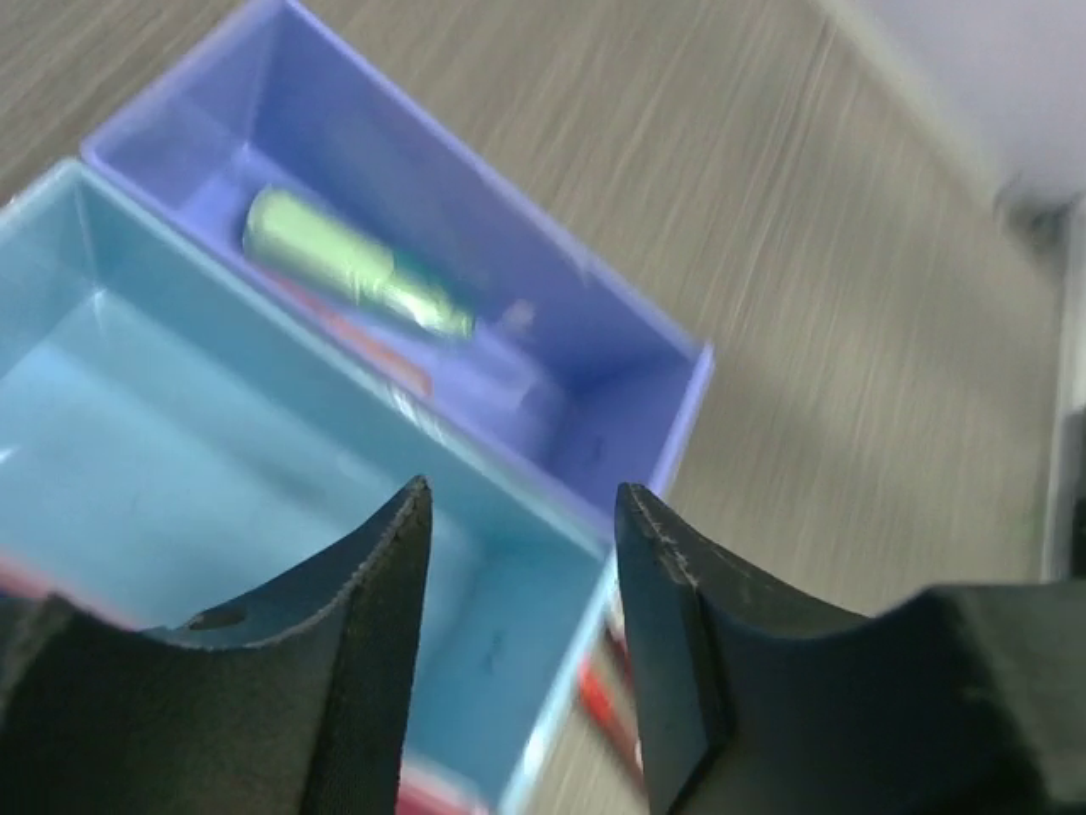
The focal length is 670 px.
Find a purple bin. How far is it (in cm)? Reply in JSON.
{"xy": [574, 382], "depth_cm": 27.6}
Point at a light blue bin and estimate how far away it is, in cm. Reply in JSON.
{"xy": [194, 442], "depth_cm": 20.9}
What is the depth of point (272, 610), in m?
0.08
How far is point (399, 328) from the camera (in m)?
0.25
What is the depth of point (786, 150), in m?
0.37
